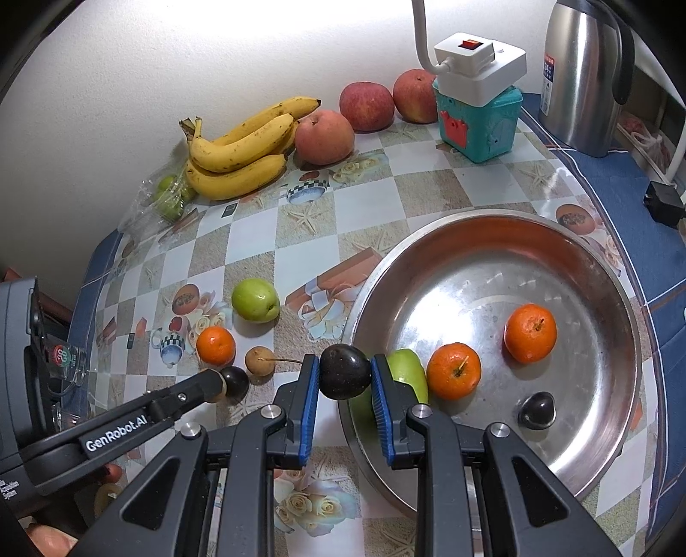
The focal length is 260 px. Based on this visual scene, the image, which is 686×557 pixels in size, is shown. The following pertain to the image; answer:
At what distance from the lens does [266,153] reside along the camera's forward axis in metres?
0.292

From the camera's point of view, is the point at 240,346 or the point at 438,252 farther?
the point at 240,346

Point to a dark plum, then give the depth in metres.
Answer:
[537,409], 0.124 metres

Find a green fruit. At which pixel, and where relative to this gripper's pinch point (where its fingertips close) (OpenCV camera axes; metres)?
(407,373), offset (0.039, 0.011, 0.023)

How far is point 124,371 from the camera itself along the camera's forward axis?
10.89 inches

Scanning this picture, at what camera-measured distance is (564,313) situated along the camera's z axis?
0.155 meters

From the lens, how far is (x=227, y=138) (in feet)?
0.988

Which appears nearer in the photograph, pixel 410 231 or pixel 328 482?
pixel 328 482

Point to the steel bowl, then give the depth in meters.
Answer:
(493, 266), 0.188 meters

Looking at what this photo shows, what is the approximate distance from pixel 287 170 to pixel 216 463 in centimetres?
34.3

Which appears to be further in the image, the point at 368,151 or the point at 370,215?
the point at 368,151

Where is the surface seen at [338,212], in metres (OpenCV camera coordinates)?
(-0.003, -0.084, 0.258)

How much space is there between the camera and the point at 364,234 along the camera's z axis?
0.239 meters

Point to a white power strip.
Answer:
(480, 64)

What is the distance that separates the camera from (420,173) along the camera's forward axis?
250 mm

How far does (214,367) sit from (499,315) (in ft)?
0.849

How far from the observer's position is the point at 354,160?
288 millimetres

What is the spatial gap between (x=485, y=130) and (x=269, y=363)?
294mm

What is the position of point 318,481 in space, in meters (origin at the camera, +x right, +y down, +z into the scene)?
(-0.018, 0.143, 0.163)

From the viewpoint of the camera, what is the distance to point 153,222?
0.369 metres

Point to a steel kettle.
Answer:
(588,77)

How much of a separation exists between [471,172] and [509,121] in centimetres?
7.7
